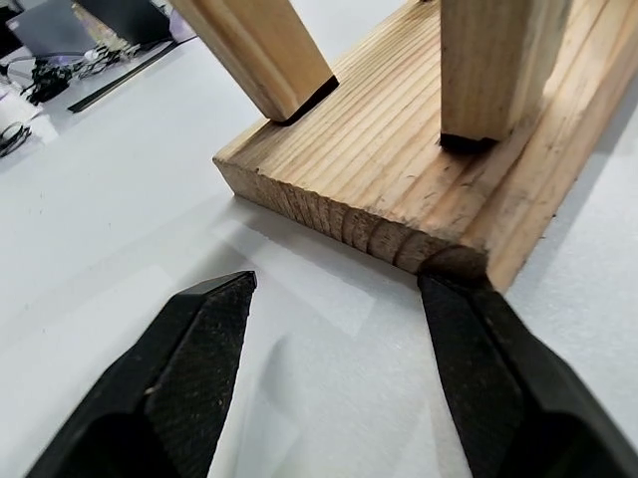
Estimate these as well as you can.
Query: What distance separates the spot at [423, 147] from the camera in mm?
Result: about 108 mm
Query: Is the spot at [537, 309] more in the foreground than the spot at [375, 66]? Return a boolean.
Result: true
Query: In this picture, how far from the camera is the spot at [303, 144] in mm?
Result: about 139 mm
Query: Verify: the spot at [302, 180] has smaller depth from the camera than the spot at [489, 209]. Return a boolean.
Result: false
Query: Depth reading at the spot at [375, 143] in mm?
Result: about 120 mm
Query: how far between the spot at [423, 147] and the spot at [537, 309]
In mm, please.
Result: about 64 mm
